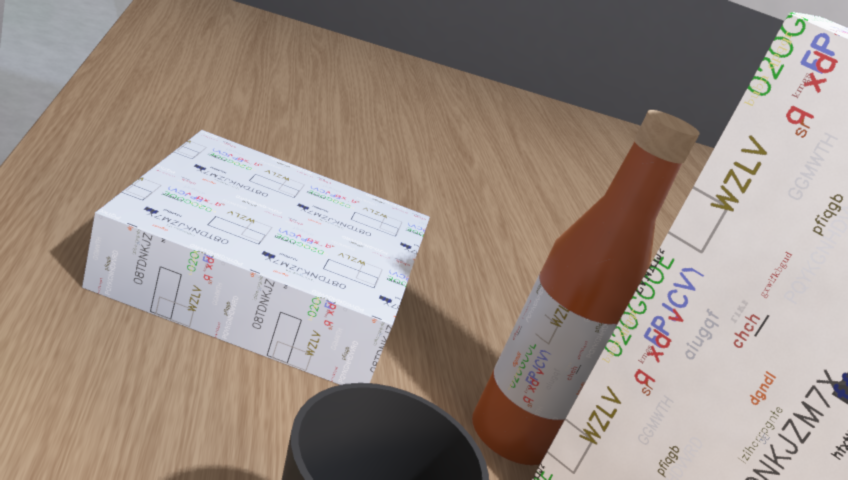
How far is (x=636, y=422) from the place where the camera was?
0.430 metres

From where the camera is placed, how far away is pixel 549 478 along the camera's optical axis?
470 millimetres

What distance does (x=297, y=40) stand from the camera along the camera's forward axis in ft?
3.709

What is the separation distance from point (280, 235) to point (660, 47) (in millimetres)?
944

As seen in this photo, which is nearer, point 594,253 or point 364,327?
point 594,253

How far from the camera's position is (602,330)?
0.470m

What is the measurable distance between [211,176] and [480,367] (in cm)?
23.9

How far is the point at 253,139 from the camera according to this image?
2.633 ft

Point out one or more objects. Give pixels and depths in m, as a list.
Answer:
- bottle [580, 298]: 0.462 m

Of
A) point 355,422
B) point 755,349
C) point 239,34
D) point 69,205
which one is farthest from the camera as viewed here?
point 239,34

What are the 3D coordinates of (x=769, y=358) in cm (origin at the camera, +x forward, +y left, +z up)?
(38.1, -16.3, -5.6)

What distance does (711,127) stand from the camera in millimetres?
1383

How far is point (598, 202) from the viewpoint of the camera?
46.7cm

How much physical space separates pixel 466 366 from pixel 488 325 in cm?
6.7

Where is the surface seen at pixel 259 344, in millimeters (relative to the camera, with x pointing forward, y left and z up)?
(520, 105, -67)

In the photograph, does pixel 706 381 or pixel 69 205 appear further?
pixel 69 205

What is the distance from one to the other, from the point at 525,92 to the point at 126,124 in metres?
0.723

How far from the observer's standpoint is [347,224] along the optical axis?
590 millimetres
